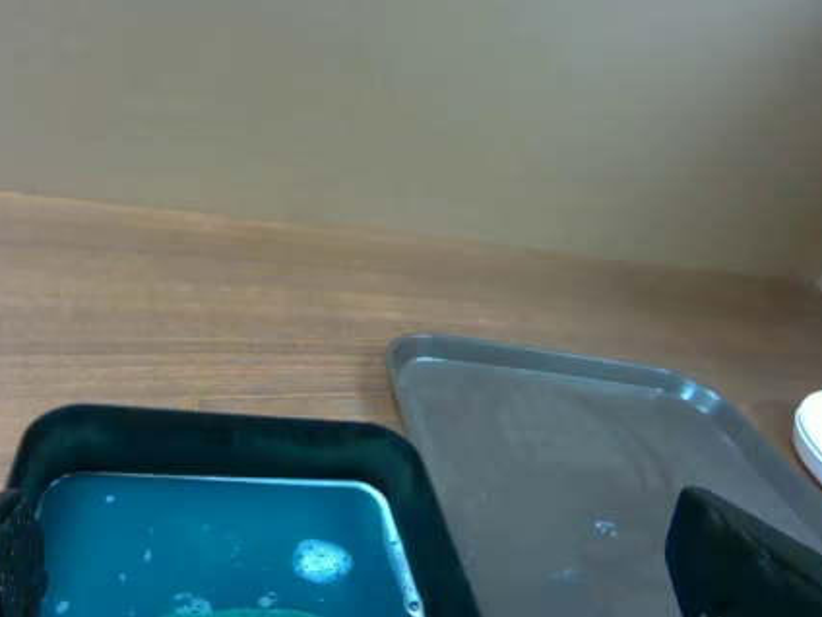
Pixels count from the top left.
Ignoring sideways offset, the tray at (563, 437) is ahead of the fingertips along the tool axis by 27.9 cm.
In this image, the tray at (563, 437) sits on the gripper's right.
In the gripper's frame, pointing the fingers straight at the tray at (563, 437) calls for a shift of 14.3 cm to the right and 20.4 cm down.
